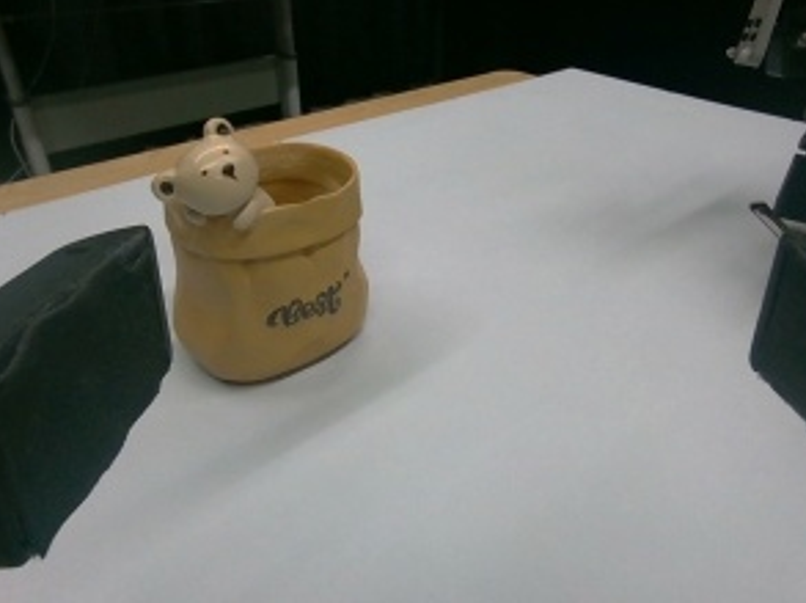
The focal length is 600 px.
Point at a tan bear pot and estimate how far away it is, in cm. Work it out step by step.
Pixel: (265, 262)
Edge pixels: (178, 260), (360, 229)
Apparent size = √((360 - 178)² + (260 - 229)²) = 185 px
Physical size ≈ 7.2 cm
Depth = focal length × physical size / apparent size = 600 × 7.2 / 185 = 23.4 cm
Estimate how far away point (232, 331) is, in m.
0.234
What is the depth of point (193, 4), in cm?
187.9
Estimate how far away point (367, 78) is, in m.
2.650
